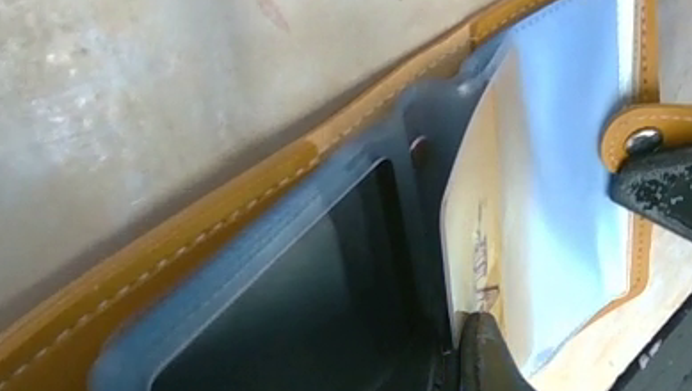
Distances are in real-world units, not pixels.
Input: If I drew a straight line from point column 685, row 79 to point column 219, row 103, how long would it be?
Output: 6.8 inches
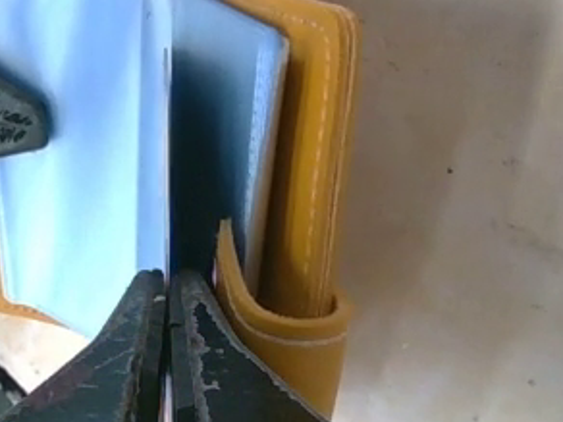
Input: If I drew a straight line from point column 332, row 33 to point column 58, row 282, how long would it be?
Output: 4.6 inches
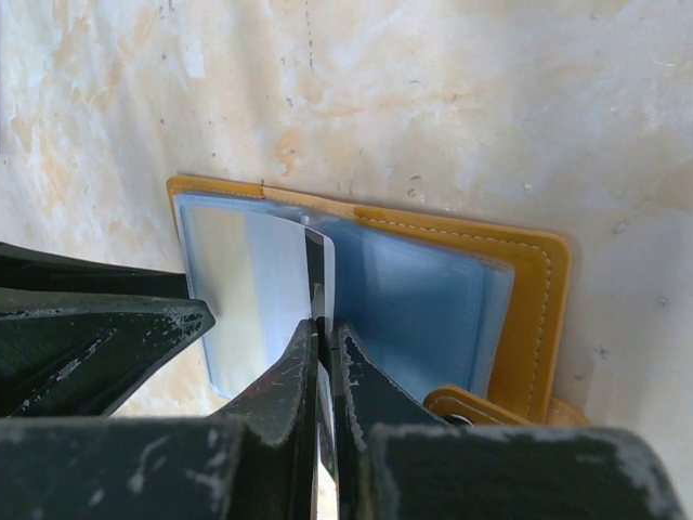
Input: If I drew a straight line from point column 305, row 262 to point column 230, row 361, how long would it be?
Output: 3.1 inches
